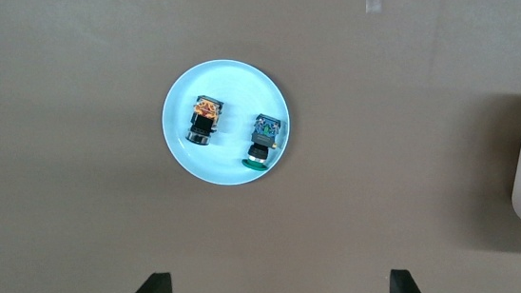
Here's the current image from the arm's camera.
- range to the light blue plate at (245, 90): 54.3 cm
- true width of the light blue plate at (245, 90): 18.6 cm
